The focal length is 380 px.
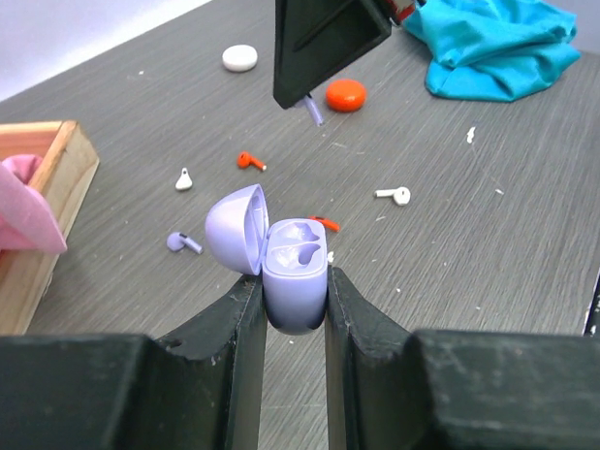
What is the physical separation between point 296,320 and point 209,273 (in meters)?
0.218

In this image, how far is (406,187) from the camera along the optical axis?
1.241ft

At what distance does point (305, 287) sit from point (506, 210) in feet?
1.022

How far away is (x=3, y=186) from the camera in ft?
0.640

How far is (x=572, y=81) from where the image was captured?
495 mm

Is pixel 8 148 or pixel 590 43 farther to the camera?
pixel 590 43

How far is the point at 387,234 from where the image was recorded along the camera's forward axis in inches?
13.41

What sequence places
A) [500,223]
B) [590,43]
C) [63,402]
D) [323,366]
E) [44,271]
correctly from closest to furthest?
1. [63,402]
2. [323,366]
3. [44,271]
4. [500,223]
5. [590,43]

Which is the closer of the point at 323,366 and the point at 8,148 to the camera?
the point at 323,366

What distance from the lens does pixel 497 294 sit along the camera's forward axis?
298 millimetres

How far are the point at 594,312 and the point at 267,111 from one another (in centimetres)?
38.6

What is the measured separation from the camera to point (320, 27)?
0.627 feet

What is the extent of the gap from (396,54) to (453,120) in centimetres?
17.0

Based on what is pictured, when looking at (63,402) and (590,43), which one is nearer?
(63,402)

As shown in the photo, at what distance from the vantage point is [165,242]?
0.343m

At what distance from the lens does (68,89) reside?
0.526 m

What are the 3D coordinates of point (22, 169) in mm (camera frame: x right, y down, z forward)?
(-253, -51, 342)

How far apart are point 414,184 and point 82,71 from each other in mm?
508

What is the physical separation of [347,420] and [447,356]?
1.83 inches

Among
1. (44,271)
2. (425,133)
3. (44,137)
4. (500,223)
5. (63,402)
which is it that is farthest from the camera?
(425,133)

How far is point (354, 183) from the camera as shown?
0.384m

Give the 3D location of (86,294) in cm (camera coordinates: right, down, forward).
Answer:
(-17.6, 5.7, 31.0)

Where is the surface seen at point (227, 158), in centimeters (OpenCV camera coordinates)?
(-8.0, -7.3, 41.7)
